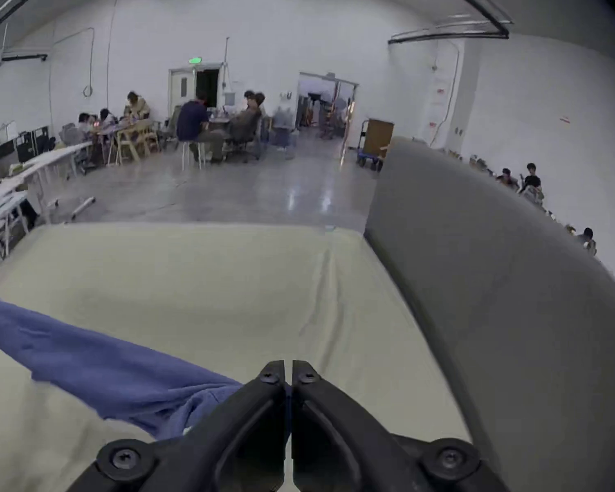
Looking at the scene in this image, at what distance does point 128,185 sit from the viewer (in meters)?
2.553

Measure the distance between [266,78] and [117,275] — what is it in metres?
6.195

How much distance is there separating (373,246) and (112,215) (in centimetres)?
252.0

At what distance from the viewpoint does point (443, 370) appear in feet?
1.808

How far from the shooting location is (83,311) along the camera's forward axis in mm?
474

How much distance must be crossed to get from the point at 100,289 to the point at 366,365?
87.2 centimetres

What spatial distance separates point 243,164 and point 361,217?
230.3cm

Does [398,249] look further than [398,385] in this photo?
Yes

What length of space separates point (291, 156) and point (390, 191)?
4.172 meters

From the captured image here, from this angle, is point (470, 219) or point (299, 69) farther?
point (299, 69)

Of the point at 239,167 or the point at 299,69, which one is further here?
the point at 299,69

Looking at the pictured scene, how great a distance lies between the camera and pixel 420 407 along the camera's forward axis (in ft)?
1.488

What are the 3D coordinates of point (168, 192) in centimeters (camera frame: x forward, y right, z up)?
(247.1, -168.2, 68.3)

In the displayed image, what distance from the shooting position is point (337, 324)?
25.65 inches

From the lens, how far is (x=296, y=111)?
18.219 feet

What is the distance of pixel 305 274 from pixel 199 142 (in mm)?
3190

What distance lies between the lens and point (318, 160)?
477.5 centimetres

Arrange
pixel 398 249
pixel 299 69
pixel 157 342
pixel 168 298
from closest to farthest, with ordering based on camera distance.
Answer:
pixel 157 342
pixel 168 298
pixel 398 249
pixel 299 69

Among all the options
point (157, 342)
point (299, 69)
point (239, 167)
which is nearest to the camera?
point (157, 342)

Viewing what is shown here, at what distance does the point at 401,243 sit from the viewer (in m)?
0.845

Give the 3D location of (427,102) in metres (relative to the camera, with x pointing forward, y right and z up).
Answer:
(5.817, 3.796, 4.501)

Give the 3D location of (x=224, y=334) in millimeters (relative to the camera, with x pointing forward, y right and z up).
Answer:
(556, -218, -232)

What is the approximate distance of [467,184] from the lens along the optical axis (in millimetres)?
530
